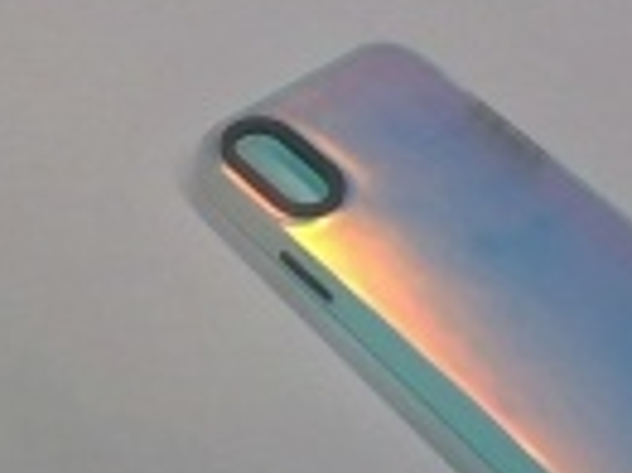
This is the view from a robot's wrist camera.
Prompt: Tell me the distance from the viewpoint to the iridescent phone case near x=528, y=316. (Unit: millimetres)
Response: Maybe 224 mm.

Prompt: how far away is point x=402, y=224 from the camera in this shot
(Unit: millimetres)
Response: Depth: 233 mm.

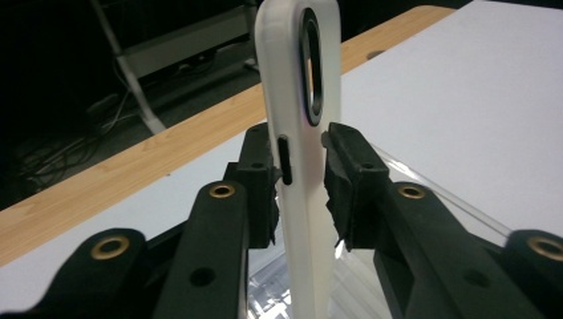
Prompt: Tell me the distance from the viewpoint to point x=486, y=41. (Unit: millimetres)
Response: Maybe 394 mm.

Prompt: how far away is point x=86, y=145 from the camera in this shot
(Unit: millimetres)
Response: Depth: 1482 mm.

